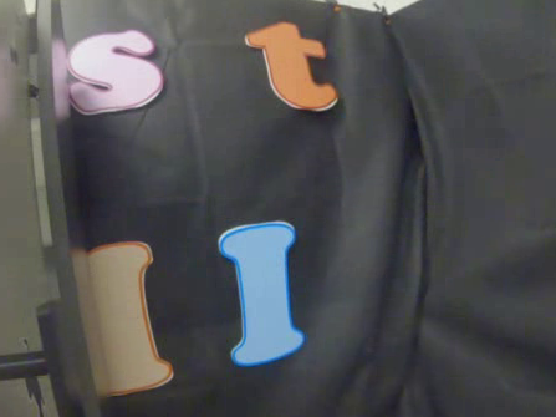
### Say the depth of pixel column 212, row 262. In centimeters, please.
66.2 cm

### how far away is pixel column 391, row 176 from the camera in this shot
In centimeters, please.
81.9 cm

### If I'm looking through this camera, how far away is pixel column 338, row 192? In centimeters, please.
79.6 cm

